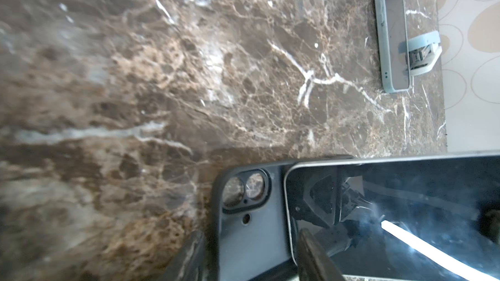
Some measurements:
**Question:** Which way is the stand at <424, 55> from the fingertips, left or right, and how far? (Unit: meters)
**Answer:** 0.267 meters right

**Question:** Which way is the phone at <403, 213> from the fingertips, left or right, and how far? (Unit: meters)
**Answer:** 0.089 meters right

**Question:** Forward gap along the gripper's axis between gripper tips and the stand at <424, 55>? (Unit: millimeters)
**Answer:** ~236 millimeters

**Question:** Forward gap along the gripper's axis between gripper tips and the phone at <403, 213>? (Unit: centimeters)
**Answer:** ~1.4 centimeters

